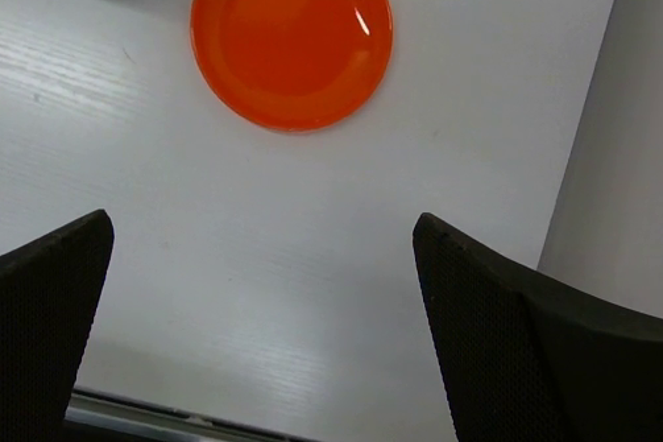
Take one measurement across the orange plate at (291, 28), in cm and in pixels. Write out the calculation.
Real span ≈ 15.0 cm
Edges: (191, 28), (392, 28)
Apparent span = 392 − 191 = 201 px
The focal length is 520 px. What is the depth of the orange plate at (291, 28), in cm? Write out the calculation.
Depth = focal length × real span ÷ apparent span = 520 × 15.0 ÷ 201 = 38.8 cm
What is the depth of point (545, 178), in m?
0.426
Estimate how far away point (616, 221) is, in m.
0.420
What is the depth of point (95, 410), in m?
0.379
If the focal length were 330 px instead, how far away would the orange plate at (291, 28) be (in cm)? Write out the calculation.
Depth = focal length × real span ÷ apparent span = 330 × 15.0 ÷ 201 = 24.6 cm
